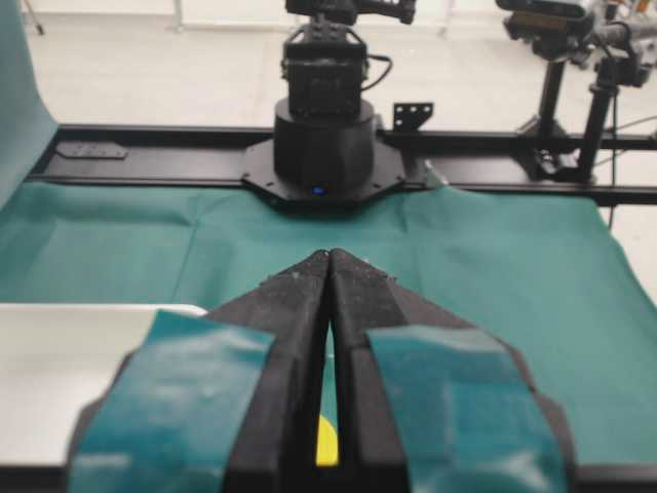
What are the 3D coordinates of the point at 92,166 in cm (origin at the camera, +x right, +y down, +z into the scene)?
(-31.0, -10.3, 89.7)

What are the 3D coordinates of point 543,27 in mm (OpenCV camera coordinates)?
(260, -248, 752)

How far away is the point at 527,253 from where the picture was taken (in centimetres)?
70.1

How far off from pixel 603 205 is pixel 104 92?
2869 mm

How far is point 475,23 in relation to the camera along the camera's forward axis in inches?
172.21

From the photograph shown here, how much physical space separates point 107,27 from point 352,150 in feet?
13.34

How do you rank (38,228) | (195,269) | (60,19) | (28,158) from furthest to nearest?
1. (60,19)
2. (28,158)
3. (38,228)
4. (195,269)

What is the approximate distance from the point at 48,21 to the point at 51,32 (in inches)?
12.39

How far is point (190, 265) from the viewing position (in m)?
0.68

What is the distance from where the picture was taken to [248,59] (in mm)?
3734

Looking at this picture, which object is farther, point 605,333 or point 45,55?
point 45,55

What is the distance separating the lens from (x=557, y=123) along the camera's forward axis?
96.2 cm

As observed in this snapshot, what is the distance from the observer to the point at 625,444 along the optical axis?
8.9 cm

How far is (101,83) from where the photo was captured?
131.14 inches

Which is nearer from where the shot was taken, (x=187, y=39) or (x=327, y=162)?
(x=327, y=162)

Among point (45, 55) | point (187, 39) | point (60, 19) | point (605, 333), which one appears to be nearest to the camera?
point (605, 333)

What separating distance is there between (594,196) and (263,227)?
41.9cm

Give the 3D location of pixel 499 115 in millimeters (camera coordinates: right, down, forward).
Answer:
(832, -581, 3004)

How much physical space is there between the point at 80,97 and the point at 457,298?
116.23 inches

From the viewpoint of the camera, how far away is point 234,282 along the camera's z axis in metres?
0.65

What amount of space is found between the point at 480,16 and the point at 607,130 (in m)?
3.77

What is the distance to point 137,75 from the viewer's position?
11.347ft

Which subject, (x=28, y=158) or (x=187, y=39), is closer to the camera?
(x=28, y=158)
